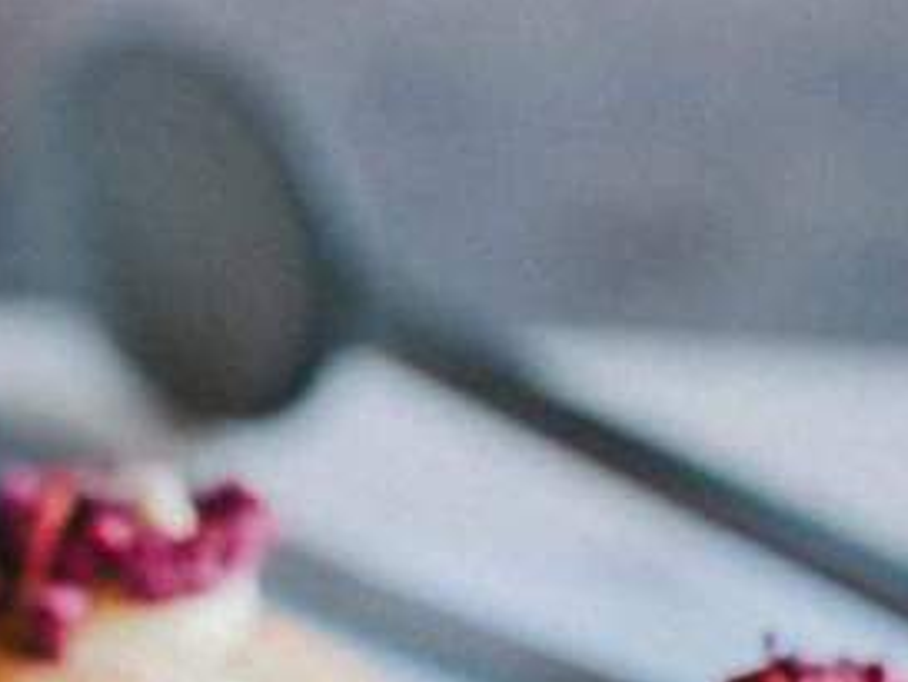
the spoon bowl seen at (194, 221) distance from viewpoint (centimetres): 69.6
